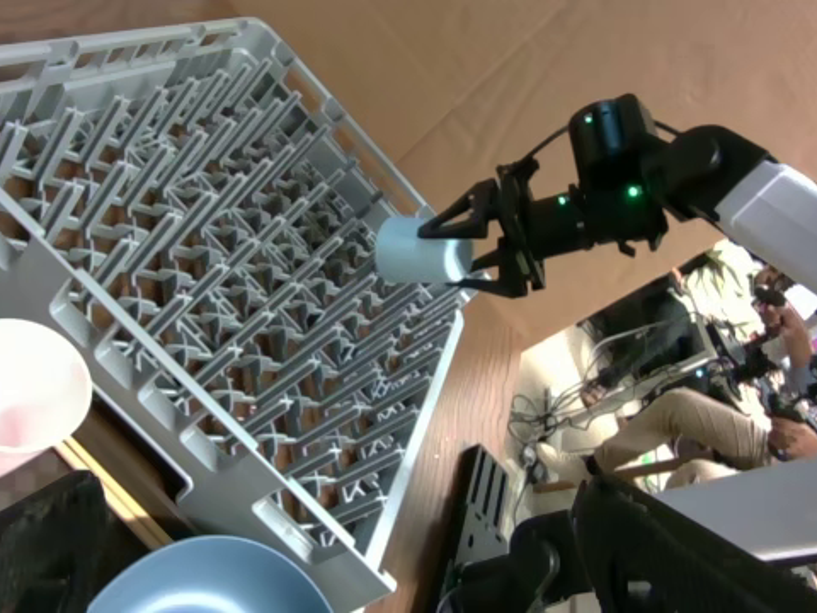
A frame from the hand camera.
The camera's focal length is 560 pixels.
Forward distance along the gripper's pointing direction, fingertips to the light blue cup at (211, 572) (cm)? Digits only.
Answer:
18
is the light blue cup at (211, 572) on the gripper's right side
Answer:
no
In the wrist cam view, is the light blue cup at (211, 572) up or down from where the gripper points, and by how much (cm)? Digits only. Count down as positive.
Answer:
25
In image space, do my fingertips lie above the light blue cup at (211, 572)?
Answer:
yes
